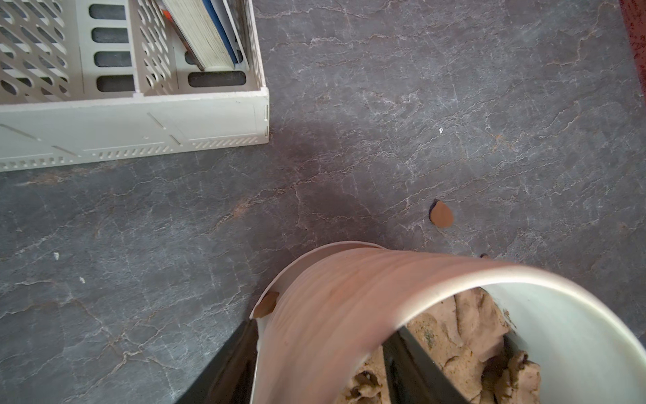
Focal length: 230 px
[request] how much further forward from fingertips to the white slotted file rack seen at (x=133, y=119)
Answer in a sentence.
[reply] The forward distance from the fingertips along the tool axis to the white slotted file rack seen at (x=133, y=119) is 105 mm.
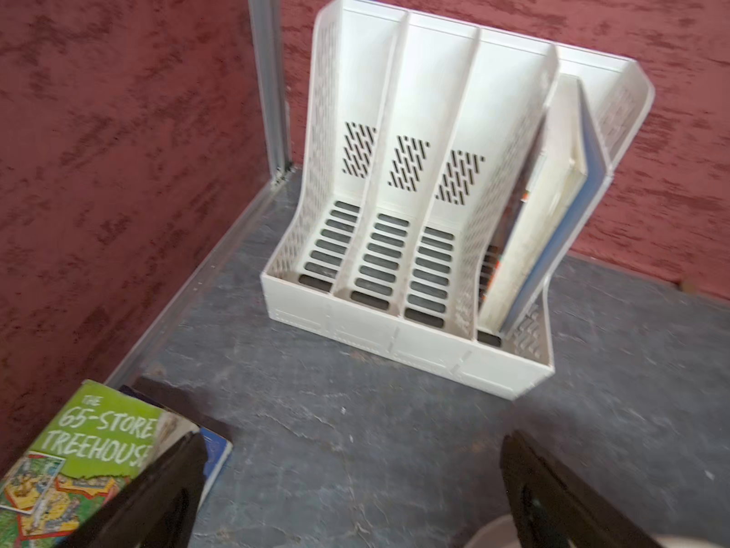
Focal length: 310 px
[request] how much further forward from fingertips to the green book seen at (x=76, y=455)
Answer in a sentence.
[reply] The forward distance from the fingertips along the tool axis to the green book seen at (x=76, y=455) is 113 mm.
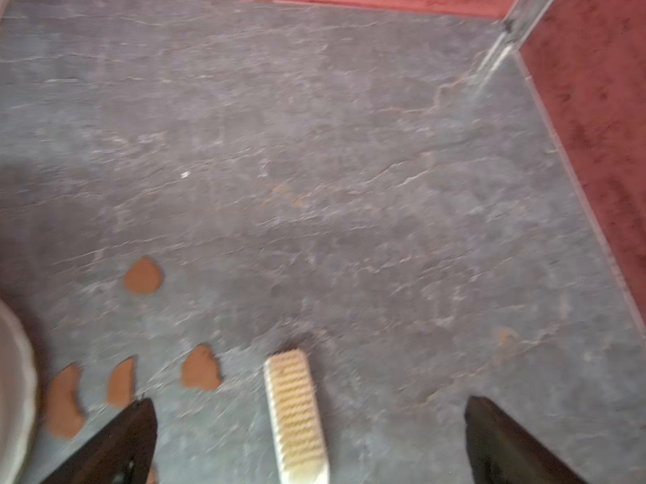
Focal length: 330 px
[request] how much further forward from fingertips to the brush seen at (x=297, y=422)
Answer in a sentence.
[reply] The forward distance from the fingertips along the tool axis to the brush seen at (x=297, y=422) is 92 mm.
